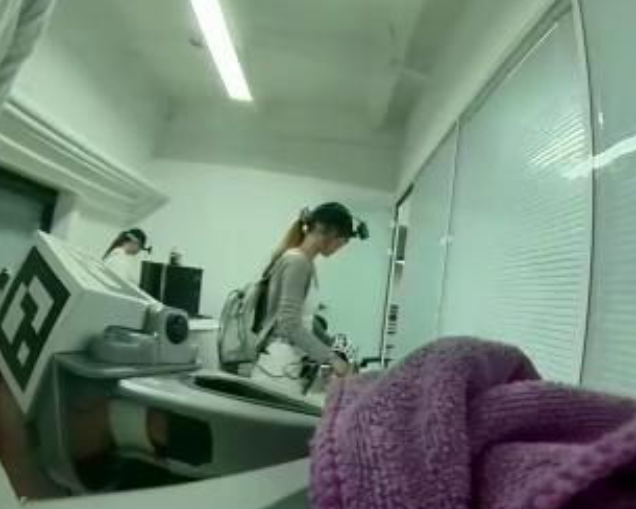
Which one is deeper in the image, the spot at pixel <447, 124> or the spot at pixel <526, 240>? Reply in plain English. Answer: That would be the spot at pixel <447, 124>.
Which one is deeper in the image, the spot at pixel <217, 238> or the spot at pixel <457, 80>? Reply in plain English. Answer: That would be the spot at pixel <217, 238>.
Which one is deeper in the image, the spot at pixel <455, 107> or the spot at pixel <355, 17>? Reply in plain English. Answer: That would be the spot at pixel <355, 17>.
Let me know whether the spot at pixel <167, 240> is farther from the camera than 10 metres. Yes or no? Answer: no
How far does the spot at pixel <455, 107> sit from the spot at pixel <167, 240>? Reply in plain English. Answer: About 4.2 metres apart.
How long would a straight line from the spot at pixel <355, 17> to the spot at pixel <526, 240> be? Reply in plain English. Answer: Around 2.9 metres.
